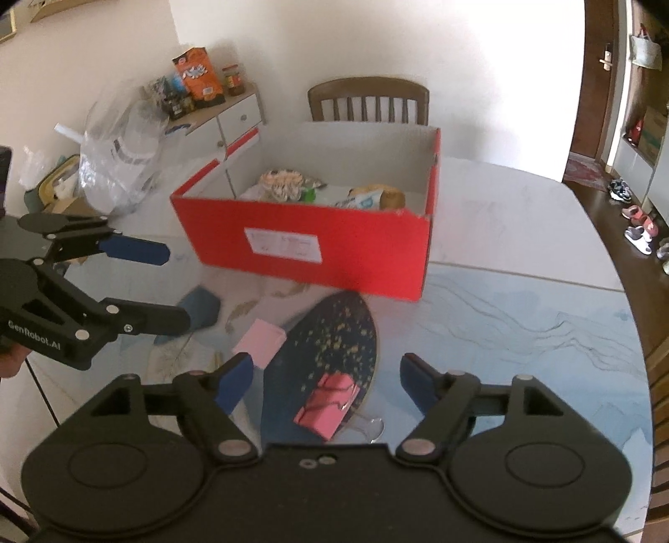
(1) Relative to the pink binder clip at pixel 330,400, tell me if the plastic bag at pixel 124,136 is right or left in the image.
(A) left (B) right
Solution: (A)
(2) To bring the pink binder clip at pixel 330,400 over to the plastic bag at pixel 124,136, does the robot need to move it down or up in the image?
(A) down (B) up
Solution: (B)
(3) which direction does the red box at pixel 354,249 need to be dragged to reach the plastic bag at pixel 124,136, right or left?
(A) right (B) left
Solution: (B)
